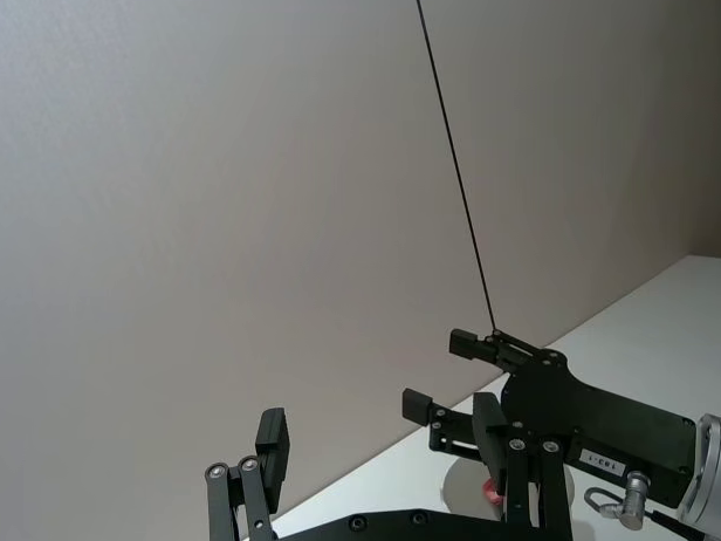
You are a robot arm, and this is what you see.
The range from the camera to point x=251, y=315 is 48.9 centimetres.
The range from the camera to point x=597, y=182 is 68.9 centimetres.
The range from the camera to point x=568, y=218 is 67.6 centimetres.
